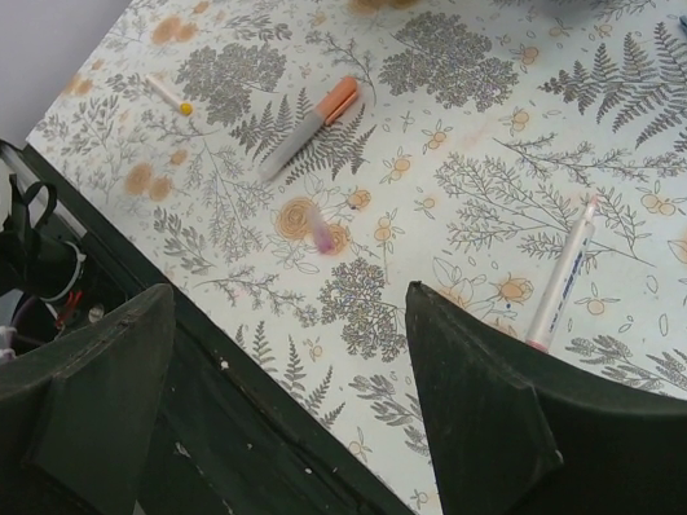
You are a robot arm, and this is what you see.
Can you tell if the loose purplish cap near (322, 229) is to the right of your hand? Write 1 for yes and 0 for no.
1
Consider the pale pen near (563, 269). Is the loose purplish cap near (322, 229) to its right or its left in the image?
left
To reach the pale pen near (563, 269) in this image, which way should the orange cap near (338, 100) go vertically?
down
